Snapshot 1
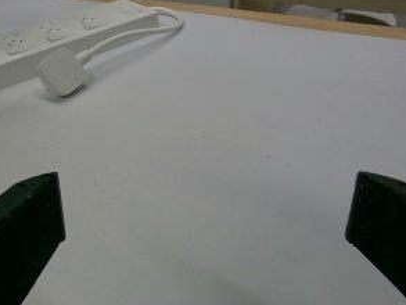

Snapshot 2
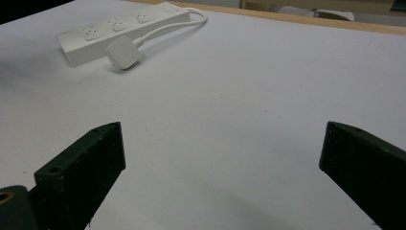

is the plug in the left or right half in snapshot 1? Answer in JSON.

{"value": "left"}

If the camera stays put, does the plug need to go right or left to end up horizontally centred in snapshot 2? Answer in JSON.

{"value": "right"}

